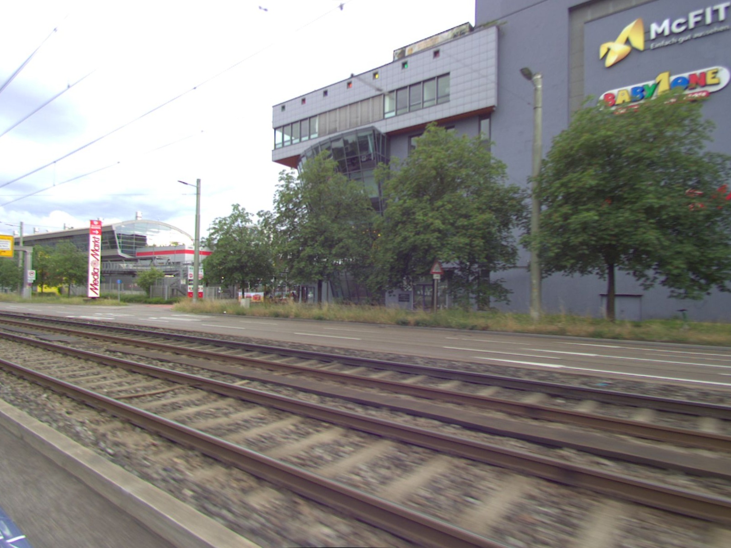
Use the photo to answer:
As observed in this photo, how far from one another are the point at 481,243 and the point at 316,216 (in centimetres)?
1151

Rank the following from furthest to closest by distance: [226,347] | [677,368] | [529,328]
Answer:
1. [529,328]
2. [226,347]
3. [677,368]

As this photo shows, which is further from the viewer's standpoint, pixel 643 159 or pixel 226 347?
pixel 643 159

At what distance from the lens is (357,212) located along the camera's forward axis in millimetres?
29136

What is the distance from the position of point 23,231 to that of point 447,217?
70.1 metres

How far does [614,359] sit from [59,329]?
64.3 feet

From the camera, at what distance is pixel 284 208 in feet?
94.6

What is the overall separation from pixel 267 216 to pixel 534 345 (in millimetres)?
21495

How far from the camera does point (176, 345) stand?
496 inches

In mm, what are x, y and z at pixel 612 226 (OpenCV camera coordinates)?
(9004, -1683, 17179)

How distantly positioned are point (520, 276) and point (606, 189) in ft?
52.4

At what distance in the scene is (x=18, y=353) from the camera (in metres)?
10.7

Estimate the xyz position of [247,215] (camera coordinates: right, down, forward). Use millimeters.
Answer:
(-9407, -4530, 35796)

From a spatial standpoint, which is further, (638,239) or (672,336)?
(638,239)

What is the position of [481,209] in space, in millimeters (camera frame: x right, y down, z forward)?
(5557, -3040, 22312)

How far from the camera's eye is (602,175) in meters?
17.9

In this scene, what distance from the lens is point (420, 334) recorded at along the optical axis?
19.2 metres

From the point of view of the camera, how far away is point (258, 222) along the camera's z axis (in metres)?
30.7

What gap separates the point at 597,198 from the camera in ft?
62.5

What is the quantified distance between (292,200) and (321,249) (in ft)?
11.4

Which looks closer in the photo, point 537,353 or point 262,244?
point 537,353

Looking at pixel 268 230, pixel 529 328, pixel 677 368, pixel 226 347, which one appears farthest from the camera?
pixel 268 230

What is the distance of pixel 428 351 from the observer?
1178 cm
